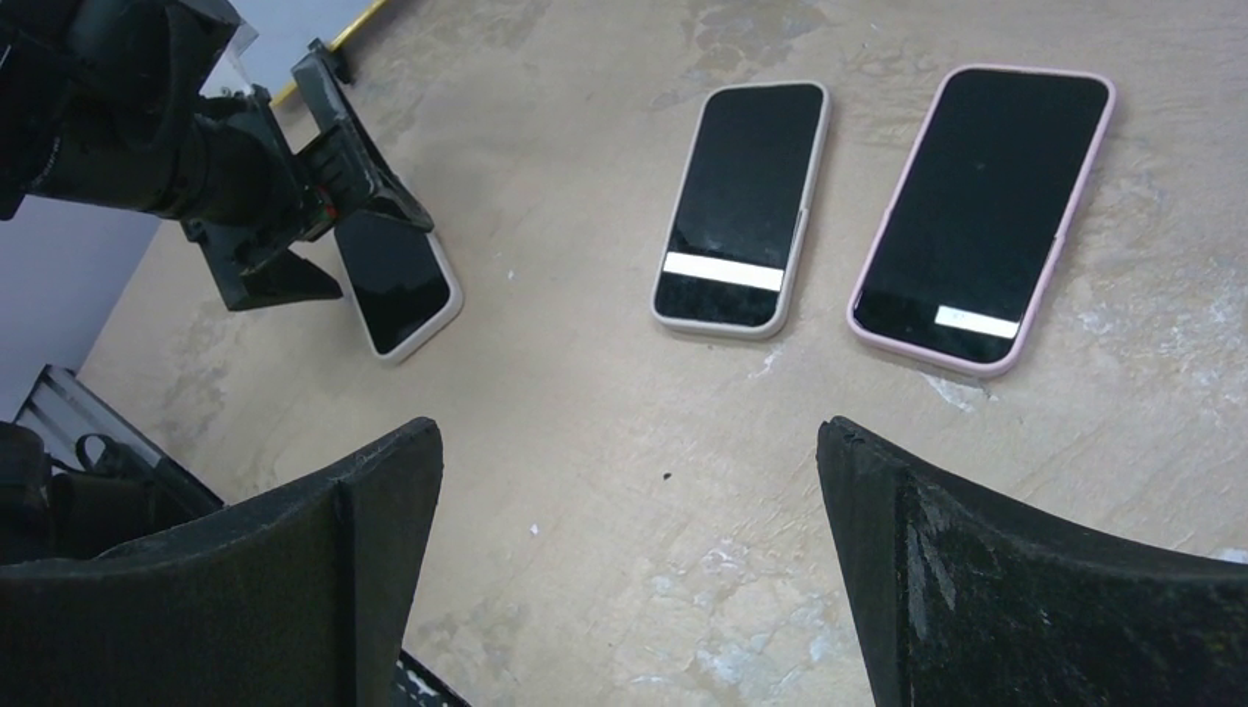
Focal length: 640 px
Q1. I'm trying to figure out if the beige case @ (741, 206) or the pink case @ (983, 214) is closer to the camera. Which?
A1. the pink case

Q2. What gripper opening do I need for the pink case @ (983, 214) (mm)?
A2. 76 mm

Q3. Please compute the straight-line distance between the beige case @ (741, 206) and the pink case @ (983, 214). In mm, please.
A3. 118 mm

